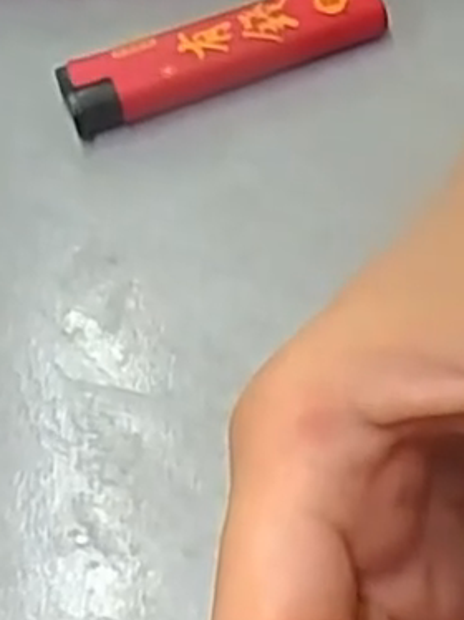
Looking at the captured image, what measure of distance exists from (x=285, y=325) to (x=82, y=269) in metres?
0.048

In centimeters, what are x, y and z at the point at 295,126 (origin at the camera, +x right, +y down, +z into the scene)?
(1.5, -4.3, 27.5)

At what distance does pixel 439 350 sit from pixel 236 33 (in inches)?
5.44

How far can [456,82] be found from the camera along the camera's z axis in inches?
10.97

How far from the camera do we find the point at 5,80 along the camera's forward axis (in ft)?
0.930

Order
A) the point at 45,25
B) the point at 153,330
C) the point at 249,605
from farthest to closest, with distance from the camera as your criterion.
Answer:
the point at 45,25
the point at 153,330
the point at 249,605

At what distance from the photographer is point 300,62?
0.279 m

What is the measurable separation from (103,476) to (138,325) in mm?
35

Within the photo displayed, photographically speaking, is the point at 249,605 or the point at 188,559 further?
the point at 188,559

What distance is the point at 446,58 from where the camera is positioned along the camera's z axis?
0.281 meters

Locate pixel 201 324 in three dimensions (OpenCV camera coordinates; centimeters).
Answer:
(-0.7, 0.3, 25.2)

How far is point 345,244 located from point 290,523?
121 mm

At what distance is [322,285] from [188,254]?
3.1 cm

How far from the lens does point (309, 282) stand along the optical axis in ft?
0.840

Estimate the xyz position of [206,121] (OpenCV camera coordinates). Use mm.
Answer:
(-6, -45, 276)

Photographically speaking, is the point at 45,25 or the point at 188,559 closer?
the point at 188,559

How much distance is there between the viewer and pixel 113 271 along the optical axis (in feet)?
0.853

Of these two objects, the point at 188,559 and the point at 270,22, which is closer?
the point at 188,559

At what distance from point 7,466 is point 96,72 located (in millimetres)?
96

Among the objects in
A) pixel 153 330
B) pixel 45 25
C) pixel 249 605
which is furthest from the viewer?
pixel 45 25

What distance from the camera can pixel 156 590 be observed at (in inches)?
8.91

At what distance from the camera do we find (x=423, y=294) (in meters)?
0.167

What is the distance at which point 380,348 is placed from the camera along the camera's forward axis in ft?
0.531
